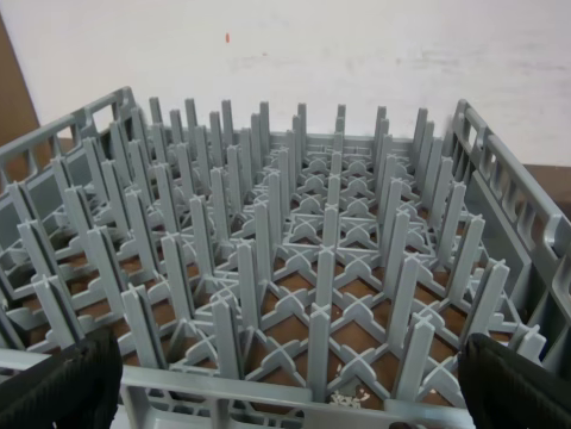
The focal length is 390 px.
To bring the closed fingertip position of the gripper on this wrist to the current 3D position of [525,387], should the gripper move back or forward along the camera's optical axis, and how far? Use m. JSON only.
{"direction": "back", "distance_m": 0.026}

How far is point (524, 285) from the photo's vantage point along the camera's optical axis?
0.297 m

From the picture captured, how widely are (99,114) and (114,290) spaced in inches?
15.50

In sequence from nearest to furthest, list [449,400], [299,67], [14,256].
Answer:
1. [449,400]
2. [14,256]
3. [299,67]

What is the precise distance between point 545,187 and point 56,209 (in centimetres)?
61.5

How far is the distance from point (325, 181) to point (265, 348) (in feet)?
0.872

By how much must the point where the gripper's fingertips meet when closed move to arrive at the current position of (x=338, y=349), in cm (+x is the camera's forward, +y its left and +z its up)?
(17.5, -3.7, -6.1)

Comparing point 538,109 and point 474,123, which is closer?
point 474,123

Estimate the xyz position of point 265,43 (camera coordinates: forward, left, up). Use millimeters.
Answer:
(548, 28, 242)

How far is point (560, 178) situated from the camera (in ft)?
1.760

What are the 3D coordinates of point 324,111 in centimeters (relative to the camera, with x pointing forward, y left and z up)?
(58.4, -5.9, 15.5)

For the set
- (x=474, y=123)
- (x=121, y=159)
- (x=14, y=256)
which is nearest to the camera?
(x=14, y=256)

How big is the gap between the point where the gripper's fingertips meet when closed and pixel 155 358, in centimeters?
17.2

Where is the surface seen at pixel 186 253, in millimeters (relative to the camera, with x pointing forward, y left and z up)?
(359, 92, -36)

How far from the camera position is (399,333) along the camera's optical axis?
10.53 inches

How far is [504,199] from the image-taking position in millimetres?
345

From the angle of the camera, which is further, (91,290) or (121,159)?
(121,159)

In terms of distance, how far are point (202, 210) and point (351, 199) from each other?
0.660ft

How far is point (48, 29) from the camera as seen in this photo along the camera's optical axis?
58.8 centimetres

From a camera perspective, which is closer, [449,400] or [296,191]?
[449,400]

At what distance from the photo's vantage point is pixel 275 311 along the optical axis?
0.977 feet

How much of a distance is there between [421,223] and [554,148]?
11.95 inches

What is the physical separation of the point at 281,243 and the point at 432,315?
0.150 meters

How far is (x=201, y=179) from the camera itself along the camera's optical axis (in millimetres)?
477

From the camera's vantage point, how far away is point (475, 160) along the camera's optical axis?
42.3 cm

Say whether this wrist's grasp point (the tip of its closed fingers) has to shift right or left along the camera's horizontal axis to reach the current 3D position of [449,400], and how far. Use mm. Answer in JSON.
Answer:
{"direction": "right", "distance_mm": 103}

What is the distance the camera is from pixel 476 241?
11.21 inches
